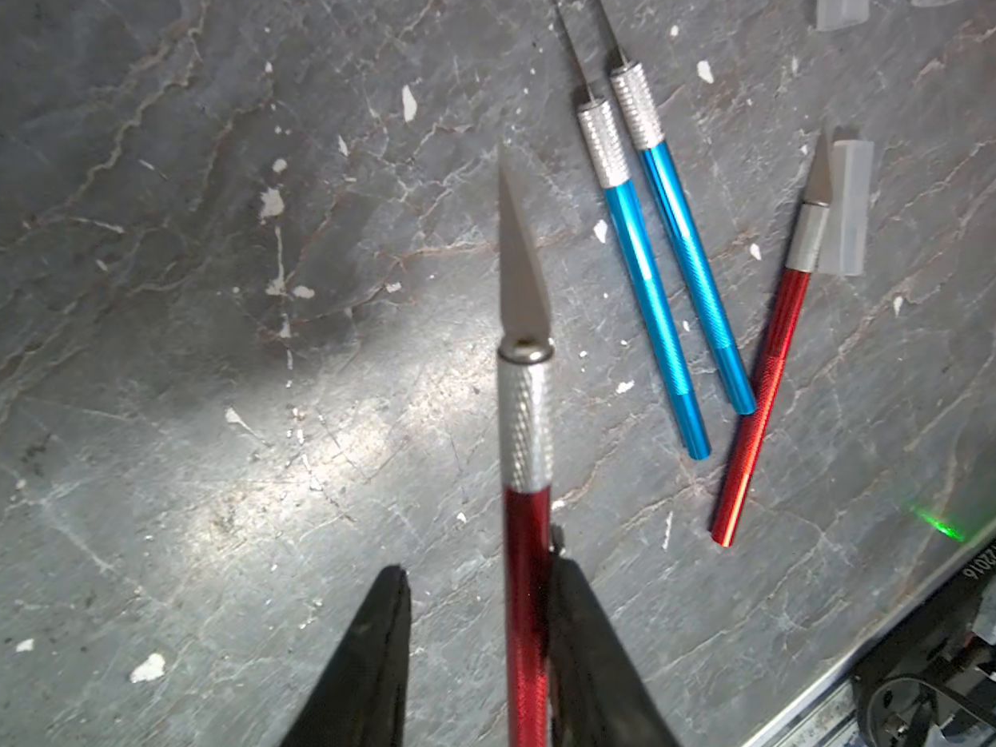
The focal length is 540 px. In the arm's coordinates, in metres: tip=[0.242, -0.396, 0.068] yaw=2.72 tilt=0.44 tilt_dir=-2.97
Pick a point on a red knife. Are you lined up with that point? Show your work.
Red knife: at (524, 628)
Where the gripper would land: (478, 602)
Error right in the picture ≈ 0.003 m
Error up in the picture ≈ 0.007 m, ignoring height (the point only appears below the landing spot because of the viewpoint)
Picture right, in the arm's axes = (cos(yaw), sin(yaw)) = (cos(2.72), sin(2.72)) = (-0.912, 0.409)
Picture up, in the arm's axes = (-sin(yaw), cos(yaw)) = (-0.409, -0.912)
Move = error right × picture right + error up × picture up = 0.003 × (-0.912, 0.409) + 0.007 × (-0.409, -0.912) = (-0.006, -0.005) m
Goal = tip + move = (0.242, -0.396) + (-0.006, -0.005) = (0.236, -0.401) m
Distance to move = √((-0.006)² + (-0.005)²) = 0.008 m
Lined up (within 0.02 m)? 0.008 < 0.02, so yes
